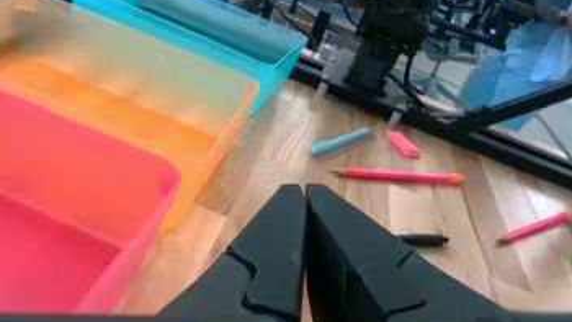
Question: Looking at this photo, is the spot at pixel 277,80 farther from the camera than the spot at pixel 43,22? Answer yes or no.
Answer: yes

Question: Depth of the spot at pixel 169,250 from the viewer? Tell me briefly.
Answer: Looks like 35.3 centimeters.

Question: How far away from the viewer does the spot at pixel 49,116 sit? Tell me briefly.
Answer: Somewhere near 31.9 centimeters.

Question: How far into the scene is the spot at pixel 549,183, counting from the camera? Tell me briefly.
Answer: About 74.9 centimeters.

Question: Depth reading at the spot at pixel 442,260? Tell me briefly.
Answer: About 47.1 centimeters from the camera.

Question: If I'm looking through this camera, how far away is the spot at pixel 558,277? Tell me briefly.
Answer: Roughly 52.3 centimeters.

